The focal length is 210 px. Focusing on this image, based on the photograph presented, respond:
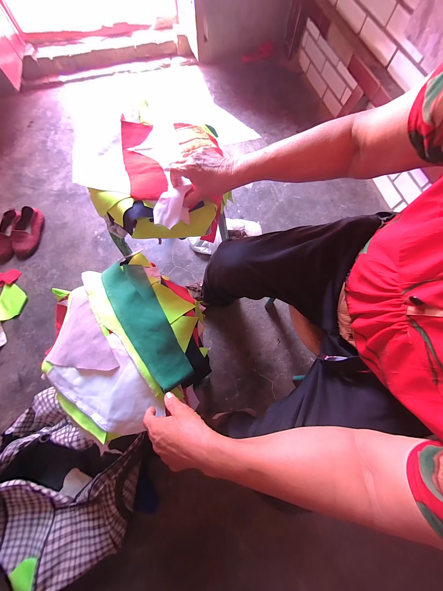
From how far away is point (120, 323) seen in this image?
423 millimetres

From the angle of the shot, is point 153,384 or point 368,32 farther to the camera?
point 368,32

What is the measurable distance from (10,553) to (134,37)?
237.1 centimetres

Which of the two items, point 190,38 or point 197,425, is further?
point 190,38

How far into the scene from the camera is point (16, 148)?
1056mm

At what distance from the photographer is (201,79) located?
1372 millimetres

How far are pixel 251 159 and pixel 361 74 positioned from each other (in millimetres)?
1047

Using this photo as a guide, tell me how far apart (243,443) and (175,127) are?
2.088 feet

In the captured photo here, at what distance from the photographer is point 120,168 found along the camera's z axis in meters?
0.430

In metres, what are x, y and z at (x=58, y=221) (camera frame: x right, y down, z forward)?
(-0.726, -0.327, 0.915)

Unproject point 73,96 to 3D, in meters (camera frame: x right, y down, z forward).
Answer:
(-0.909, -1.225, 1.263)

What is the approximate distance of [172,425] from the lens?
0.924ft

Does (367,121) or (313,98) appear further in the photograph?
(313,98)

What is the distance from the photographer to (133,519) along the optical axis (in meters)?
0.539

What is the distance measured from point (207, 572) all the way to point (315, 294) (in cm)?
79.3

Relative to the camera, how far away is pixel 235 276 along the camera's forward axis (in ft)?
1.298

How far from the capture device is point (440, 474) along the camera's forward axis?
0.182 meters

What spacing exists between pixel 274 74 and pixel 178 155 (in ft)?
5.015

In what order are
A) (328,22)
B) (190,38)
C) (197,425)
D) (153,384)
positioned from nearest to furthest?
(197,425) → (153,384) → (328,22) → (190,38)

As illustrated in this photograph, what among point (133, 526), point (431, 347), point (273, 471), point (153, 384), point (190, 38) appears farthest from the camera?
point (190, 38)

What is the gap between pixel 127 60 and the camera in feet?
4.111

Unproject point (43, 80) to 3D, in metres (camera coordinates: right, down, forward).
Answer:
(-1.041, -1.256, 1.201)

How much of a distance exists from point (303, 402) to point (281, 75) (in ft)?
6.232
